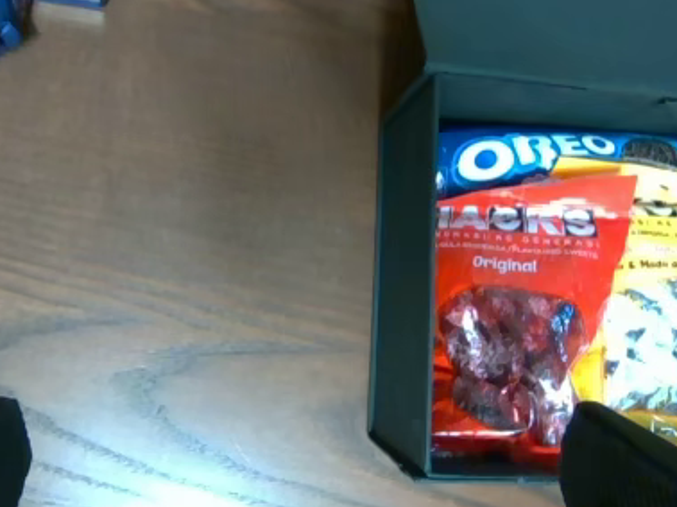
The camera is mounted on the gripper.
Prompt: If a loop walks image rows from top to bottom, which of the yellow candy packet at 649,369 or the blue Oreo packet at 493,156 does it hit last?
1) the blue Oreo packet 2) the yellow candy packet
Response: 2

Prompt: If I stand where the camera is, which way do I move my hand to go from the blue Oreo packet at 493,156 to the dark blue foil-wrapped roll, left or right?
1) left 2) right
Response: 1

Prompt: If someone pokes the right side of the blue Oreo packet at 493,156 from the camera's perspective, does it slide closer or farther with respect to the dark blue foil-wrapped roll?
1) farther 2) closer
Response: 2

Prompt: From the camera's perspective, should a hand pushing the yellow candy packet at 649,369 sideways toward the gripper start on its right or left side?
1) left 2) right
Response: 2

